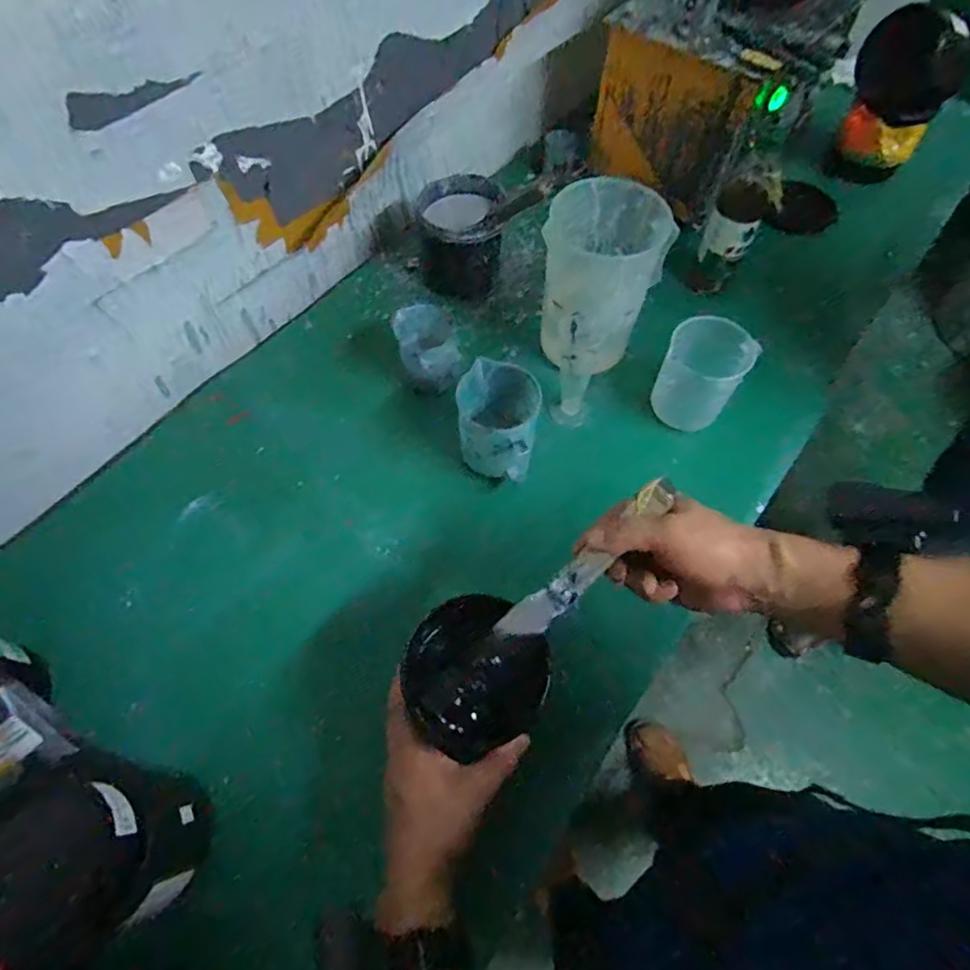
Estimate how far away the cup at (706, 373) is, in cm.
69.6
